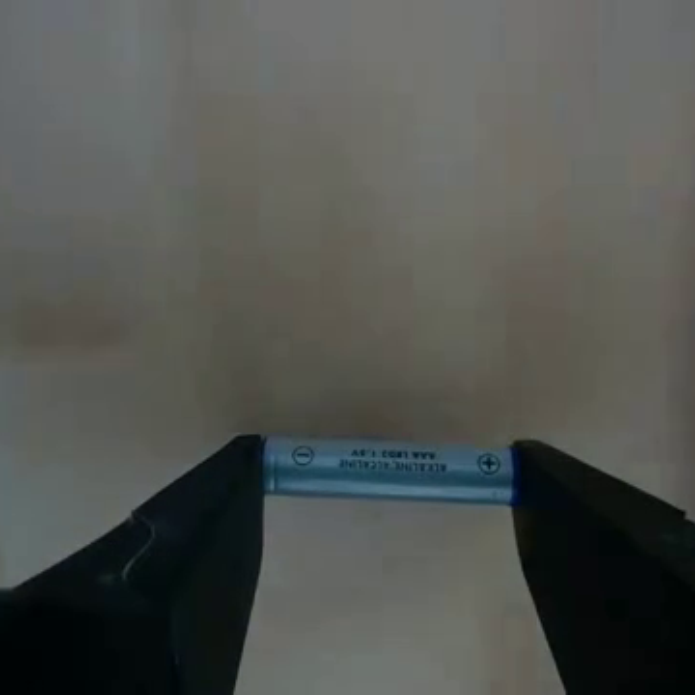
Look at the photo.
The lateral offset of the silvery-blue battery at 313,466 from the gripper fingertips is 1.3 cm to the left.
